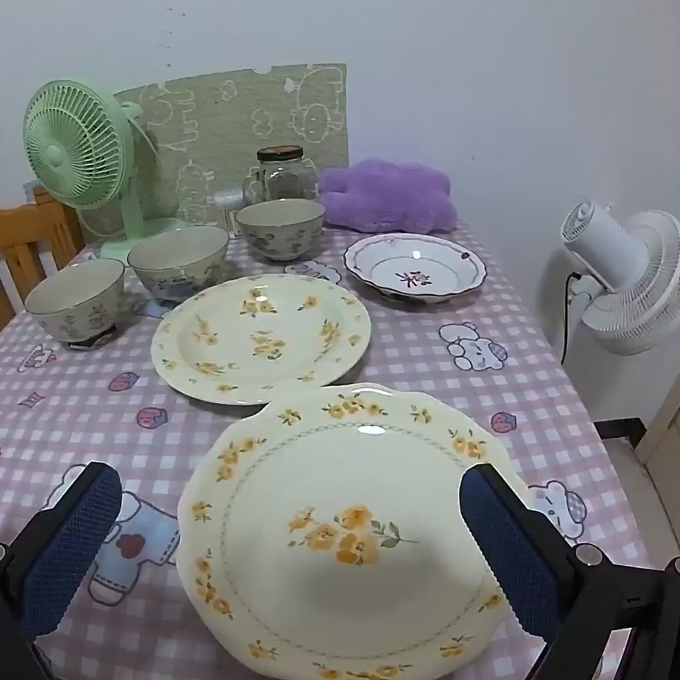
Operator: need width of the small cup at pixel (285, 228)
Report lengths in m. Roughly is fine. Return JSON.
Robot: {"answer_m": 0.10}
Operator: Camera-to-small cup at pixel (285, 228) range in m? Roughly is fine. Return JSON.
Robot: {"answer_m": 0.49}
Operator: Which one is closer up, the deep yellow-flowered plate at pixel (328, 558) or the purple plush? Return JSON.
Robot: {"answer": "deep yellow-flowered plate"}
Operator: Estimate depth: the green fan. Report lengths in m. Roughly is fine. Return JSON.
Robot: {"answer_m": 0.44}
